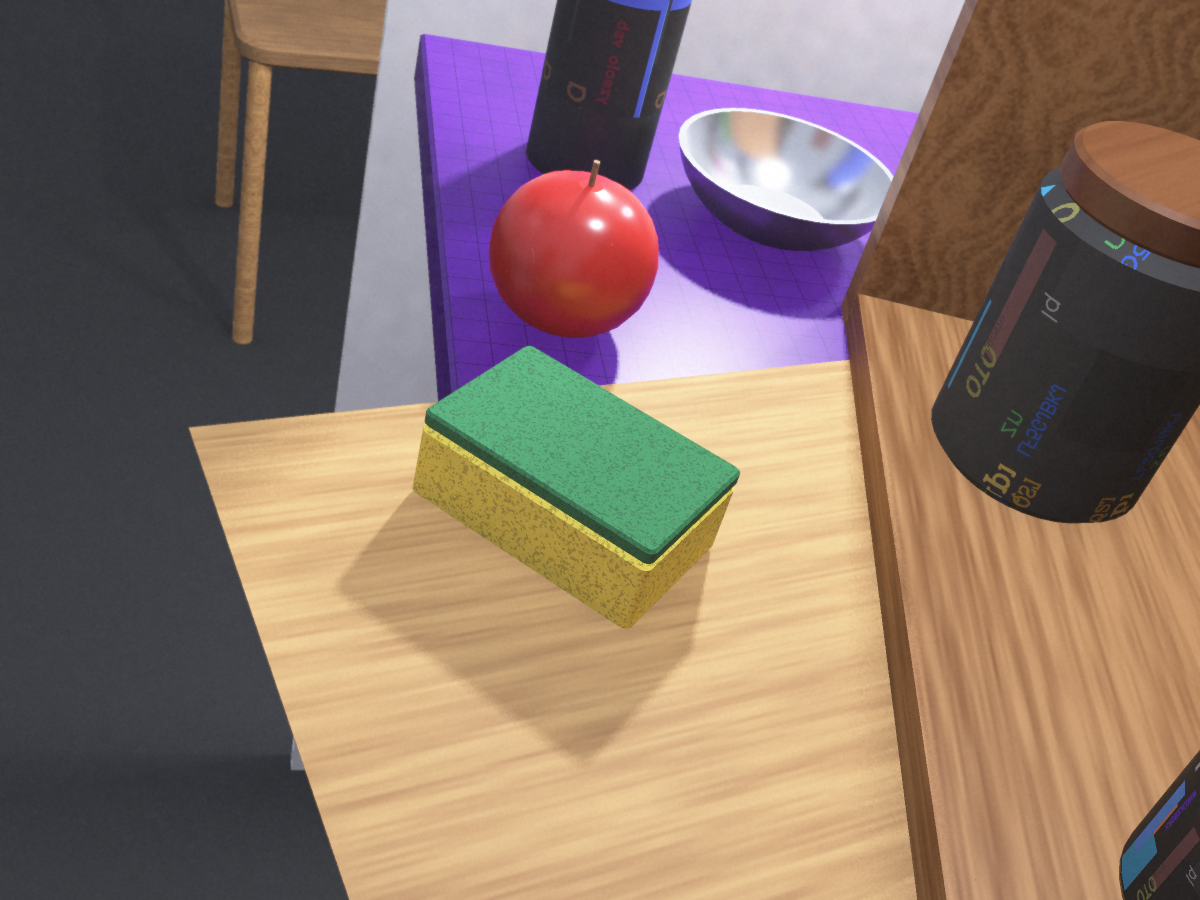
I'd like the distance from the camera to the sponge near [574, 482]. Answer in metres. Approx. 0.404 m
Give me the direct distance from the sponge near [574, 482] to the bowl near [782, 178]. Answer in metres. Approx. 0.321 m
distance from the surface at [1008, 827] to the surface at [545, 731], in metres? Approx. 0.131 m
